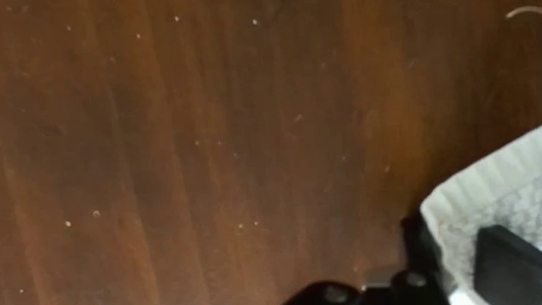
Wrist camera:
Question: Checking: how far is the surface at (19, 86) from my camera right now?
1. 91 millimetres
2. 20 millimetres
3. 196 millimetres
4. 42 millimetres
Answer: 3

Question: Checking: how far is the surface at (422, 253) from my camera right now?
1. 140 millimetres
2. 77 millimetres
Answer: 1

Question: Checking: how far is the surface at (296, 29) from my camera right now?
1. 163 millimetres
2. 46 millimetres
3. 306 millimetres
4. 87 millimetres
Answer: 1

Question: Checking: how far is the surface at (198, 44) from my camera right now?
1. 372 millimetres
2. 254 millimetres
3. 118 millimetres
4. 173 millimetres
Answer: 4

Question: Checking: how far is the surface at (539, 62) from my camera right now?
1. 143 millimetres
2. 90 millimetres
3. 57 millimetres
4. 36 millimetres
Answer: 1

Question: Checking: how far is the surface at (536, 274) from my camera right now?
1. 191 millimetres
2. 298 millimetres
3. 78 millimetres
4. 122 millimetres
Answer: 4

